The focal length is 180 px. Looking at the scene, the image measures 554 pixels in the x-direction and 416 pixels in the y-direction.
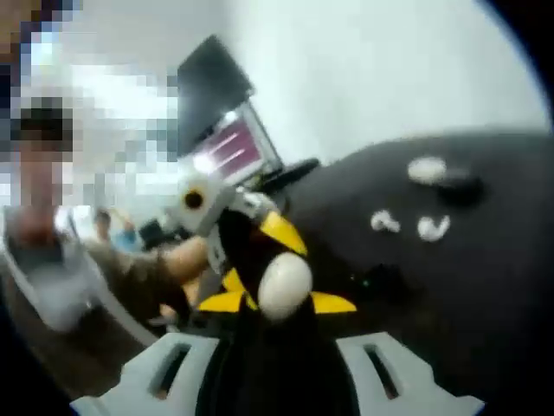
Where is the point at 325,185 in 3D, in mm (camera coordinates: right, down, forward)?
(117, -57, 427)

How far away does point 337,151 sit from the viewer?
39.99 inches

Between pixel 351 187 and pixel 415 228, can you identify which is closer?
pixel 415 228

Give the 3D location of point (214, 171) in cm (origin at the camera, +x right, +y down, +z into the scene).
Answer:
(-29.5, -18.0, 81.5)

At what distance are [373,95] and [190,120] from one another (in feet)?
2.619

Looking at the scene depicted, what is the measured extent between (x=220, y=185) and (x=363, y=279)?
7.06 inches

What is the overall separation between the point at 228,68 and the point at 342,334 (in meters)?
0.779

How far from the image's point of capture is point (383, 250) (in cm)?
13.3

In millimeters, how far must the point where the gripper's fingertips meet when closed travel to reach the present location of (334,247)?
70

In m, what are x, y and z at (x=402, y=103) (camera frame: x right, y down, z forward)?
(0.413, -0.349, 0.423)

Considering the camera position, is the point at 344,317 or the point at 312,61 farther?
the point at 312,61

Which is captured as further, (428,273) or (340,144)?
(340,144)

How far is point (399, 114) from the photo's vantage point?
1.529ft

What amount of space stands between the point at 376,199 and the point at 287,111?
1.299 metres

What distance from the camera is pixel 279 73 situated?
1013 millimetres

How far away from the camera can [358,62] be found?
461 millimetres

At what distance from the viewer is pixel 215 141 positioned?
0.773 m

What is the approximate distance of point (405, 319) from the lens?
0.226 feet

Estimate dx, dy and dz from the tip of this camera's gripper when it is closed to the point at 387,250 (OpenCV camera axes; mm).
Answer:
(81, -21, 3)

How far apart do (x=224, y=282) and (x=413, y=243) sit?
0.550 ft

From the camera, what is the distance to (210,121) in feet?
2.276

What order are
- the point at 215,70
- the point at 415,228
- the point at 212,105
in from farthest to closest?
the point at 212,105
the point at 215,70
the point at 415,228

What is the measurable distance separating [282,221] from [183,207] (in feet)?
0.394

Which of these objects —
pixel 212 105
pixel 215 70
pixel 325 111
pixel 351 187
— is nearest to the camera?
pixel 351 187

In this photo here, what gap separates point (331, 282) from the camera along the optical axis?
0.133 m

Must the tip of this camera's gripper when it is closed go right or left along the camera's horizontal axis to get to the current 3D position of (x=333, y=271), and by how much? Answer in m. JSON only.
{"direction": "right", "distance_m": 0.037}

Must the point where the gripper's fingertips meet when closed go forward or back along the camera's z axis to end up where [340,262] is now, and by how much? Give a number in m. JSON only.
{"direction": "forward", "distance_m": 0.024}
